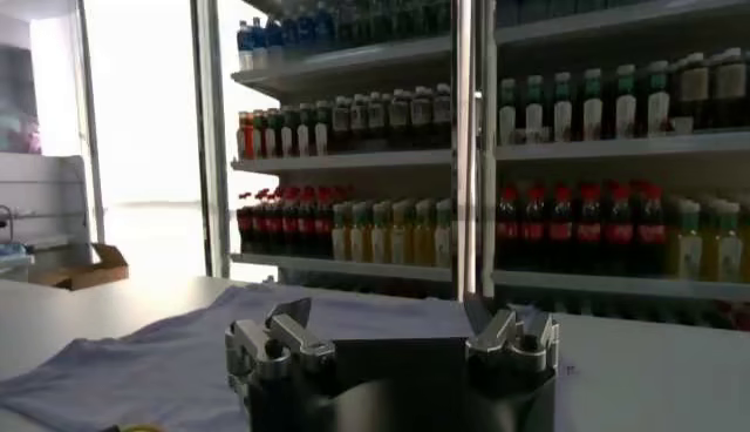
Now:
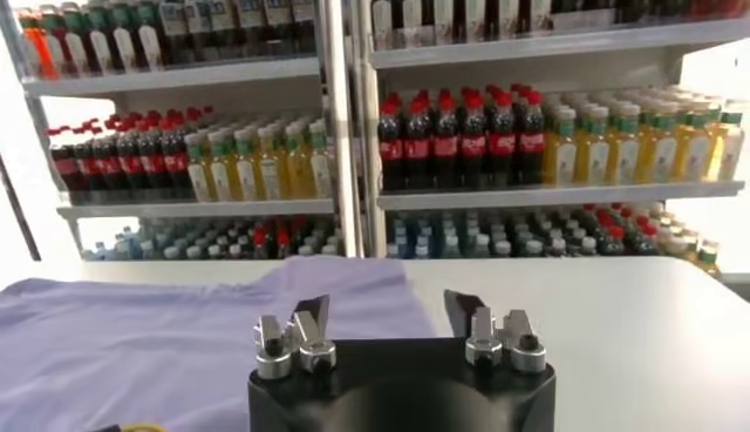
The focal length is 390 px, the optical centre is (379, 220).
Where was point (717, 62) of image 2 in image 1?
out of view
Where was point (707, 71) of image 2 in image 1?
out of view
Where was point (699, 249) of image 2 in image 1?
out of view
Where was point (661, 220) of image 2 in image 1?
out of view
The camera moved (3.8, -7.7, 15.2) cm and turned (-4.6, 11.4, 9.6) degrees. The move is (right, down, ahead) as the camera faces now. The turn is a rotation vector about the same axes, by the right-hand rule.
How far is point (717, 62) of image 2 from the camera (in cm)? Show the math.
Match in image 1: out of view, so can't triangulate
Depth ~ 101.3 cm
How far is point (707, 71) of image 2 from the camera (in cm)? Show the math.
Match in image 1: out of view, so can't triangulate
Depth ~ 105.7 cm
